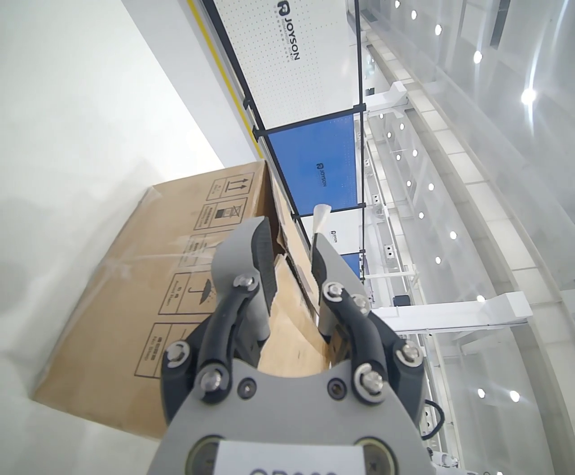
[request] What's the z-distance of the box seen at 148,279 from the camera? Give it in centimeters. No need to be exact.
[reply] approximately 17 cm
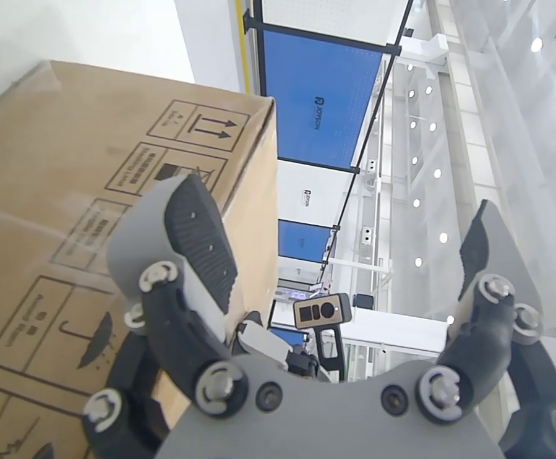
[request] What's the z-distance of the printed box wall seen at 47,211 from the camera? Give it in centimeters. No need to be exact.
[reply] approximately 14 cm
